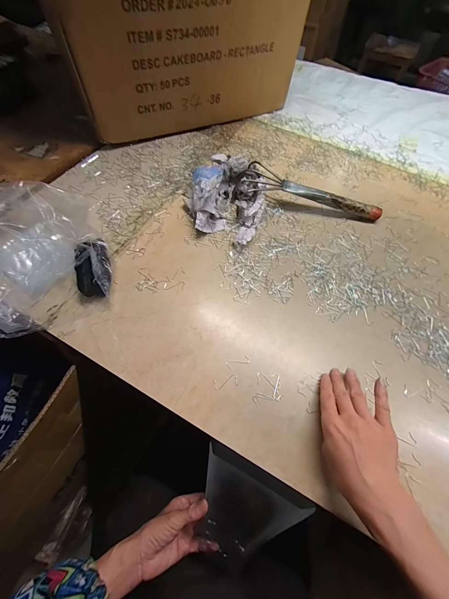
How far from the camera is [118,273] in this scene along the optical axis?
0.453 metres

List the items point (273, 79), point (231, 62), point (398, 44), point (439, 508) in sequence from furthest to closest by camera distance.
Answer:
point (398, 44)
point (273, 79)
point (231, 62)
point (439, 508)

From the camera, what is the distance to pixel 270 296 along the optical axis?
0.442 metres

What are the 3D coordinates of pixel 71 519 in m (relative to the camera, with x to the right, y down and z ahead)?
(-0.399, 0.575, 0.670)

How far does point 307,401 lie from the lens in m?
0.359

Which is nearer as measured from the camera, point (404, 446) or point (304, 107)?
point (404, 446)

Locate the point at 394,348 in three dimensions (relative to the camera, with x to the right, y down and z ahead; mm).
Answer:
(268, 77, 403)

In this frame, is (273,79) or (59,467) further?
(273,79)

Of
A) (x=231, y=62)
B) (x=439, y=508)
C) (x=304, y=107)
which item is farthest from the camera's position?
(x=304, y=107)

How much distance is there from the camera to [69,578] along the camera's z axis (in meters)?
0.302

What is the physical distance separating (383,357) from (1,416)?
748mm

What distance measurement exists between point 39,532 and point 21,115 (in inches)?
39.59

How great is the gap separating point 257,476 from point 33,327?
0.393 m

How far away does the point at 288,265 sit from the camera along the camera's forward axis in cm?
47.3

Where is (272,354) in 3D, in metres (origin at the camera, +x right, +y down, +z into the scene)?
(0.073, 0.085, 0.392)

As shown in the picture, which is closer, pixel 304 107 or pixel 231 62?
pixel 231 62

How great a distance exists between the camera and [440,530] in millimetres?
297

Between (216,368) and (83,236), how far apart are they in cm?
31.0

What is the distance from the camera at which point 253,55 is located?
58.5 cm

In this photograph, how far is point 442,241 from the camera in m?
0.516

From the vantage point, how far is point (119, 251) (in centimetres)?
47.7

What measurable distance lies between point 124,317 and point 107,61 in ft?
1.557

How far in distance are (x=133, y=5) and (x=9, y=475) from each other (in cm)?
75.4
